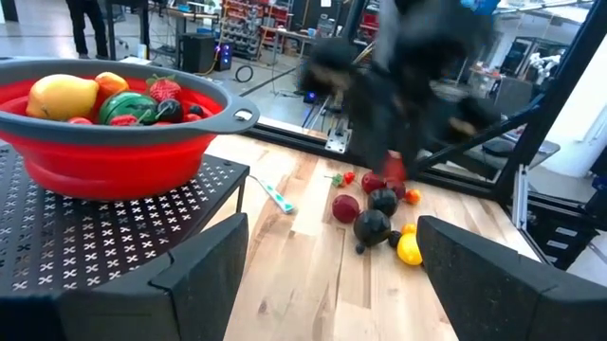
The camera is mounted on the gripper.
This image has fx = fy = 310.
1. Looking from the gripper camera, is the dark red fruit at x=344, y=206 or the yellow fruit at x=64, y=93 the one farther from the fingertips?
dark red fruit
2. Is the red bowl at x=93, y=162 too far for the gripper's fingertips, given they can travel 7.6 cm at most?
yes
